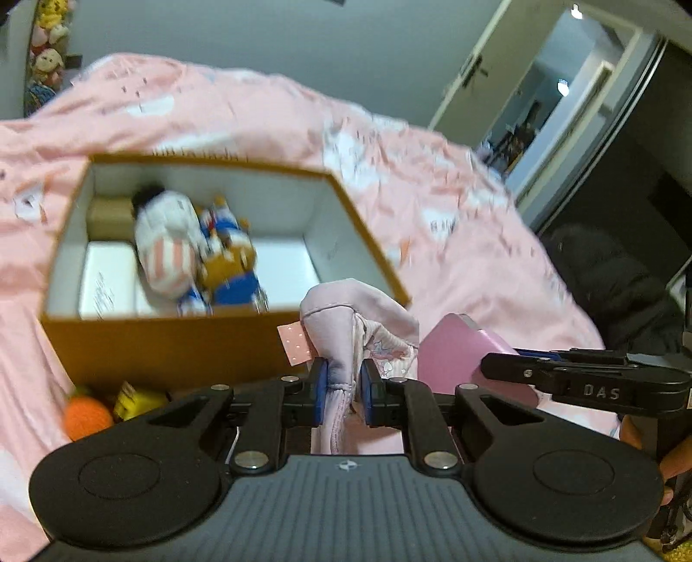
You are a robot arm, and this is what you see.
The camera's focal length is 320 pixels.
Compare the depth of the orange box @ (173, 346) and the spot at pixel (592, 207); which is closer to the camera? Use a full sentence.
Of the orange box @ (173, 346) and the spot at pixel (592, 207), the camera is closer to the orange box @ (173, 346).
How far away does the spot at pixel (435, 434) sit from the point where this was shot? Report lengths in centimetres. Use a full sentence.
The camera is separated from the spot at pixel (435, 434) by 6.9 centimeters.
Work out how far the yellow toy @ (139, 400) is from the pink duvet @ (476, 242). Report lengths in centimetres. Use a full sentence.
The distance from the yellow toy @ (139, 400) to the pink duvet @ (476, 242) is 57.1 centimeters.
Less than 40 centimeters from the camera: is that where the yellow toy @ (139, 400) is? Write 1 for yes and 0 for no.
1
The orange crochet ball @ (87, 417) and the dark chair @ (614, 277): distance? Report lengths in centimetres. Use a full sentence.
A string stretched from the orange crochet ball @ (87, 417) to the dark chair @ (614, 277) would measure 96.3 centimeters.
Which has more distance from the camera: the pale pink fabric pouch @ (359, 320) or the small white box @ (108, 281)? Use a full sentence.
Of the small white box @ (108, 281) and the pale pink fabric pouch @ (359, 320), the camera is farther from the small white box.
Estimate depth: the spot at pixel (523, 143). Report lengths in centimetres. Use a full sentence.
Measured from the camera, the spot at pixel (523, 143) is 379.0 centimeters away.
